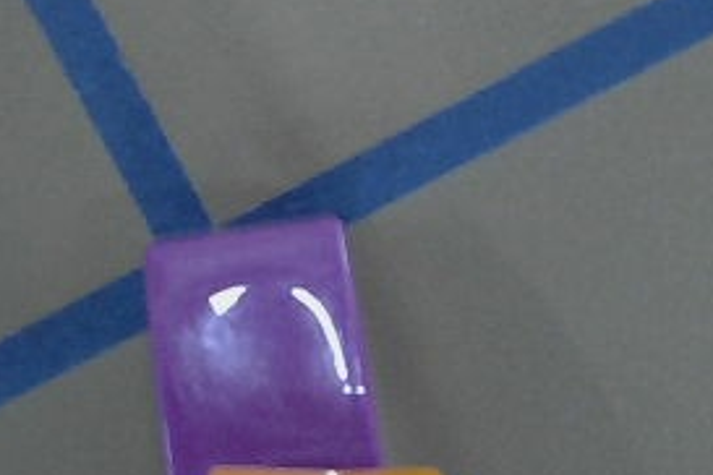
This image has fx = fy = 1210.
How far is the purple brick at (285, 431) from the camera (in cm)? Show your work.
True span ~ 3.1 cm
Endpoints: (166, 447), (378, 420)
Span in the image = sqrt((378 - 166)**2 + (447 - 420)**2) = 214 px
Distance = focal length * true span / span in the image = 1210 * 3.1 / 214 = 17.5 cm
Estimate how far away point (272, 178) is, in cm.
20.2
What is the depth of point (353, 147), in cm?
20.2
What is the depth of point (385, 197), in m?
0.201
